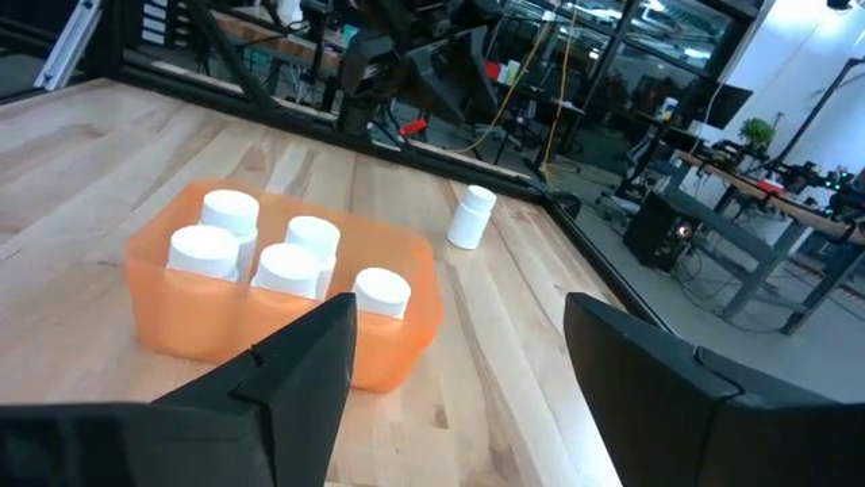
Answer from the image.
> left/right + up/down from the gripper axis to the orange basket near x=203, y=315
Left: 13.5 centimetres, down: 6.8 centimetres
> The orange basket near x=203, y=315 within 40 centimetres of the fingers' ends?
Yep
